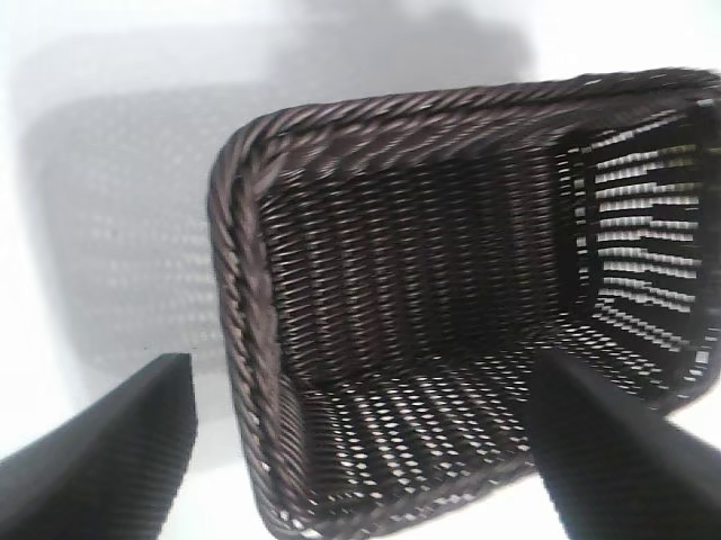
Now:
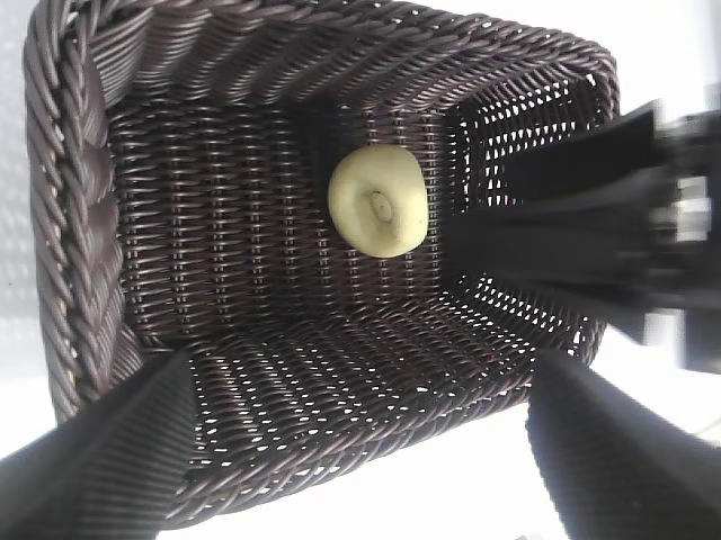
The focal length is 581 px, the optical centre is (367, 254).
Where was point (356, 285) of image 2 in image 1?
[474, 317]
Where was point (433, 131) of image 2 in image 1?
[542, 163]
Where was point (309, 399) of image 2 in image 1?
[441, 434]
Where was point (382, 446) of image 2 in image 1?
[511, 475]
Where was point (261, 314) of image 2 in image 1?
[392, 353]
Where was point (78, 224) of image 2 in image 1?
[253, 324]
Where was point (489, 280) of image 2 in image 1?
[607, 300]
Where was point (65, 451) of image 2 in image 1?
on the gripper
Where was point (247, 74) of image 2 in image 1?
[365, 161]
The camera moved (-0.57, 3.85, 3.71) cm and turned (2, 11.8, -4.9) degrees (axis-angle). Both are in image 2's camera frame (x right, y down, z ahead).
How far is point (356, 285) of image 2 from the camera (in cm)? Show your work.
In image 1: (474, 317)
Lens distortion: small
With the camera's turn undone = (474, 317) rotated by (-2, -11.8, 4.9) degrees = (347, 340)
Disparity in y = 340 - 285 = 55 px
Pixels from centre = 340 - 254 = 86 px
Depth = (focal length × move down - pixels from centre × move ahead) / disparity = (581 × 3.85 - 86 × 3.71) / 55 = (2236.85 - 319.06) / 55 = 1917.79 / 55 = 34.9 cm
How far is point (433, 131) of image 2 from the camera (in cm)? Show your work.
In image 1: (542, 163)
Lens distortion: small
With the camera's turn undone = (542, 163) rotated by (-2, -11.8, 4.9) degrees = (423, 197)
Disparity in y = 197 - 131 = 66 px
Pixels from centre = 197 - 254 = -57 px
Depth = (focal length × move down - pixels from centre × move ahead) / disparity = (581 × 3.85 - (-57) × 3.71) / 66 = (2236.85 - (-211.47)) / 66 = 2448.32 / 66 = 37.1 cm
